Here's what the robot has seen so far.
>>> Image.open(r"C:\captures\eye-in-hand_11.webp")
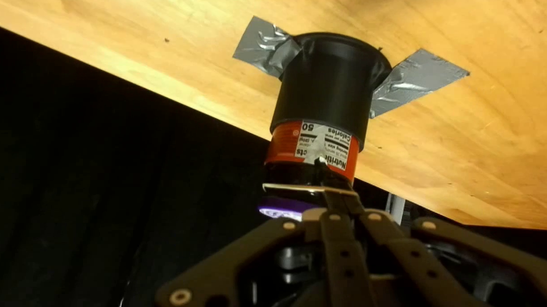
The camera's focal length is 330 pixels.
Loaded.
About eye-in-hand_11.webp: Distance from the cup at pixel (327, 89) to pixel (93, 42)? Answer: about 26.4 cm
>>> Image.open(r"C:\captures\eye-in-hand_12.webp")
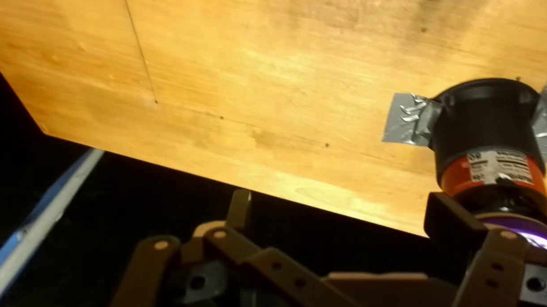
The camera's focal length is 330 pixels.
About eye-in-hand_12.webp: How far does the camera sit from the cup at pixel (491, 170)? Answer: about 24.4 cm
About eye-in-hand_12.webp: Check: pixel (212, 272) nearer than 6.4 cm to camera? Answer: no
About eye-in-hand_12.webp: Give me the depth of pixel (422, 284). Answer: about 9.2 cm
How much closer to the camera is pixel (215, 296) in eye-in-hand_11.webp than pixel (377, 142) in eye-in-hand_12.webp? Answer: 28.6 cm
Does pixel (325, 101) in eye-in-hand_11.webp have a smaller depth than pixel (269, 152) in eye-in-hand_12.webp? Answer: yes
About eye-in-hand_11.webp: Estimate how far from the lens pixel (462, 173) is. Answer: about 47.1 cm
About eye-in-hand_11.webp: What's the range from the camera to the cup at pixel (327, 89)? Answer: about 24.8 cm
